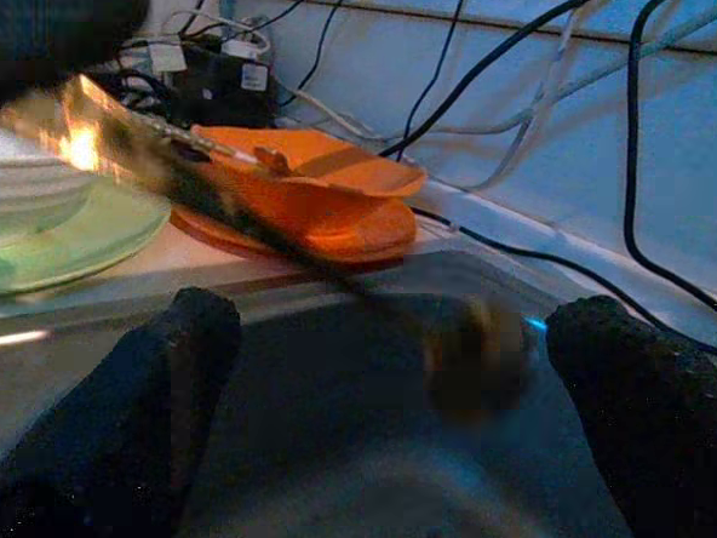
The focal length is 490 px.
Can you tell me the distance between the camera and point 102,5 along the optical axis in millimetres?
78

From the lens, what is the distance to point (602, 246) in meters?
0.412

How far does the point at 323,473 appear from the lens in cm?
37.5

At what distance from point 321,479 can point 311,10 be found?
56.1 centimetres

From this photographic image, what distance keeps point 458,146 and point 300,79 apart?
288 millimetres

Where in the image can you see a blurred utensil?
(221, 194)

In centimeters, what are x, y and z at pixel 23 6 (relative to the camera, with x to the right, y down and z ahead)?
(-5.0, -4.0, 7.4)

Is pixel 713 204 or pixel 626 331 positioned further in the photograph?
pixel 713 204

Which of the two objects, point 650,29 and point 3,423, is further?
point 650,29

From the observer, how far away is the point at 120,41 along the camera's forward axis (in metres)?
0.082

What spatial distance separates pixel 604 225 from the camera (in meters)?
0.406

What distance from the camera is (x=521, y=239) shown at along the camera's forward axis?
45.4 cm

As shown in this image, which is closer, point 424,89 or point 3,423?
point 3,423

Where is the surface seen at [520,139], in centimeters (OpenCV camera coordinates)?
(14.7, -11.7, 44.0)

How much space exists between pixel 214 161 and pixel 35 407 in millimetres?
215

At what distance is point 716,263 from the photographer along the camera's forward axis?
0.352m

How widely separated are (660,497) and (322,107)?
0.626 meters

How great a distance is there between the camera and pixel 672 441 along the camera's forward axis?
6.8 centimetres
